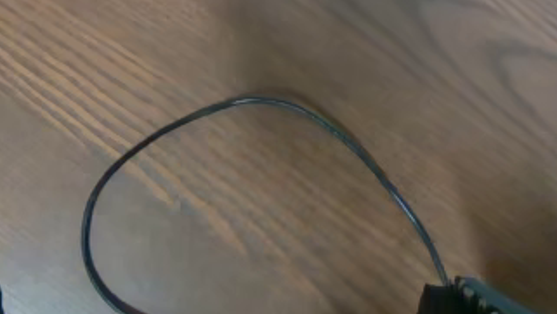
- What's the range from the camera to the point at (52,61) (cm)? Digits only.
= 40.3
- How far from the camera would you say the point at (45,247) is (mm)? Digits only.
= 381
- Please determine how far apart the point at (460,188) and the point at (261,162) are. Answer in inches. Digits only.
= 6.2
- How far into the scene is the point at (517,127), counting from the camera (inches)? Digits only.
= 18.9
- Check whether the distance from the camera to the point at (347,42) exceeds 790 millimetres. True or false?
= false
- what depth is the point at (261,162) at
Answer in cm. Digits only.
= 42.6
